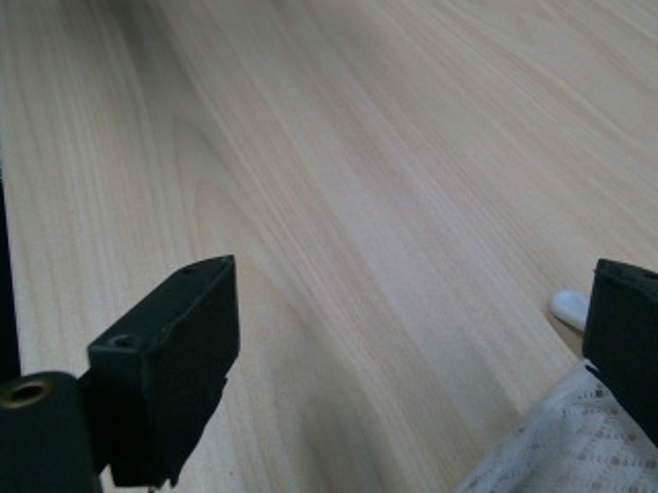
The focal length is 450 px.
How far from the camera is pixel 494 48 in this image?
209 mm

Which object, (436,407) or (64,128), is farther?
(64,128)

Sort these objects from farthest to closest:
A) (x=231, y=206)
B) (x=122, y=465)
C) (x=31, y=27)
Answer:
(x=31, y=27), (x=231, y=206), (x=122, y=465)

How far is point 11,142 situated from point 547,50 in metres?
0.242

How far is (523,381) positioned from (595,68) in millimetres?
156

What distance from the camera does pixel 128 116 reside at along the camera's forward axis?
0.200 meters

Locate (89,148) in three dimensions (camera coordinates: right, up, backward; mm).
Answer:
(-97, 40, -190)

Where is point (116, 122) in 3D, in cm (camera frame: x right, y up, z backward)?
(-9.0, 5.3, -19.8)

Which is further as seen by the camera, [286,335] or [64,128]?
[64,128]

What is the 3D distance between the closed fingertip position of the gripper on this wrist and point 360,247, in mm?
43

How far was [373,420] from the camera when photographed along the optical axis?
121 mm

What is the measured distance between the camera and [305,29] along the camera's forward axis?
0.749 ft

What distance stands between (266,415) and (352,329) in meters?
0.034

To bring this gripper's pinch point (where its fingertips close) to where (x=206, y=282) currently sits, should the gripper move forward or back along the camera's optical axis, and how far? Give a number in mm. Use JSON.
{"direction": "back", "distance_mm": 28}

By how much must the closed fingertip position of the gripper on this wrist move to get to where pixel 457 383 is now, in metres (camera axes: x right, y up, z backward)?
(0.018, -0.032, -0.013)

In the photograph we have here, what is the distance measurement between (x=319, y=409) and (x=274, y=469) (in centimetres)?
1.9

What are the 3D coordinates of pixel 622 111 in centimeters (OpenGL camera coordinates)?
(12.4, 5.7, -17.9)

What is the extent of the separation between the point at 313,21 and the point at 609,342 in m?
0.211

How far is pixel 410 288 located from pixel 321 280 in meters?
0.029

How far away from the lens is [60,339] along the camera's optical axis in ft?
0.470

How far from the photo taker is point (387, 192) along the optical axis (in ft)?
0.541

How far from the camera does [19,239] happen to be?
0.548 ft

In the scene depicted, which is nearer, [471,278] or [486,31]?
[471,278]

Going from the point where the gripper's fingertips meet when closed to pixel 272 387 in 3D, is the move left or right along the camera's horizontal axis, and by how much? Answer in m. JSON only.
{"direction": "left", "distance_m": 0.034}

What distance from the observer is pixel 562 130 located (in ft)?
0.576

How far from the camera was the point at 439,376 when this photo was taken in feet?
0.413

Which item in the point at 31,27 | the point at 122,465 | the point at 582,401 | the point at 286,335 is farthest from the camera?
the point at 31,27
